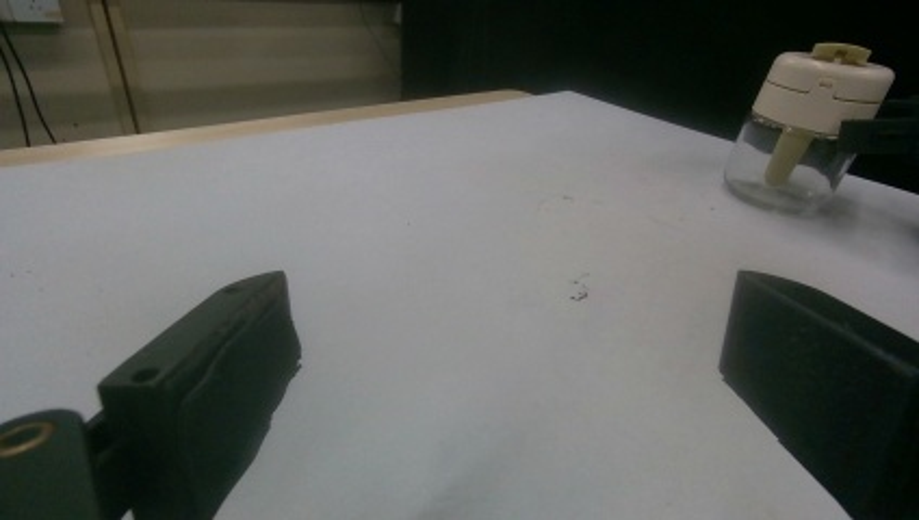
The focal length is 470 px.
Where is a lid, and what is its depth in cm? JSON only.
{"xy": [824, 89], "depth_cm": 34.2}
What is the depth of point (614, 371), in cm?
21.5
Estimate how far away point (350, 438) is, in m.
0.170
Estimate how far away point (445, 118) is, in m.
0.497
